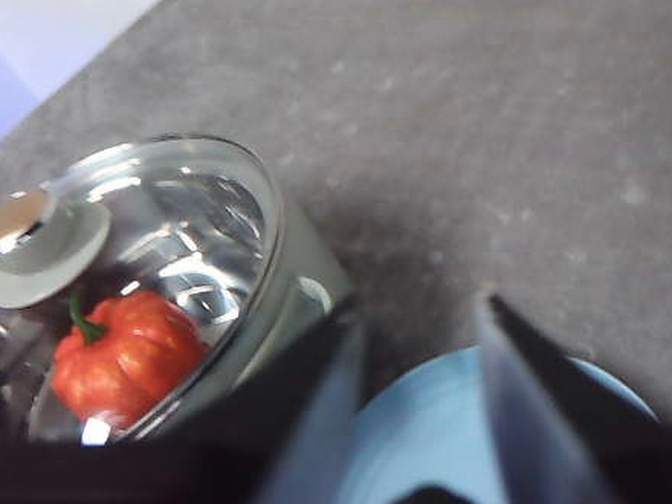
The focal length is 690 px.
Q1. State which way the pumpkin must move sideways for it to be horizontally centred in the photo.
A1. Right

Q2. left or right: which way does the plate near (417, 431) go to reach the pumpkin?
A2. Left

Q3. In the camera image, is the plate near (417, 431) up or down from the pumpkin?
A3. Down

